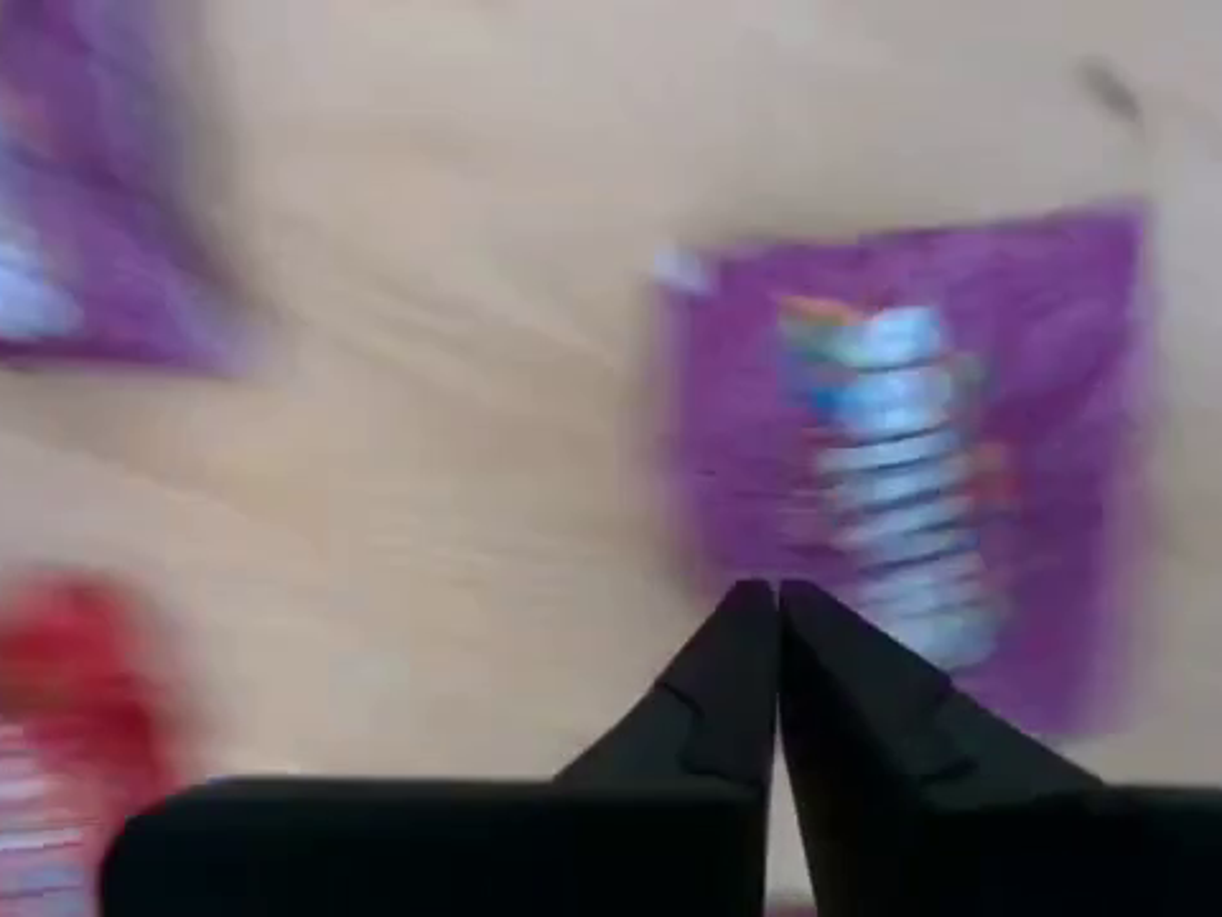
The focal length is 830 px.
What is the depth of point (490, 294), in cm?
13.2
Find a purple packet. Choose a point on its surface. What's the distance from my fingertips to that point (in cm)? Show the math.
Where the fingertips would meet: at (777, 603), depth ≈ 10.9 cm
Purple packet: at (907, 365), depth ≈ 11.8 cm
Forward = object depth - fingertip depth = 11.8 - 10.9 = 0.9 cm
Right of the fingertips ≈ 2.0 cm
Down from the fingertips ≈ -3.2 cm
Straight-line distance = √(forward² + right² + down²) = √(0.9² + 2.0² + (-3.2)²) = 3.9 cm
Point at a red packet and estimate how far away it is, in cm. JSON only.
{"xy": [29, 737], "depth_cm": 14.7}
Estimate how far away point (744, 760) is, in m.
0.061
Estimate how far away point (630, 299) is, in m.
0.129
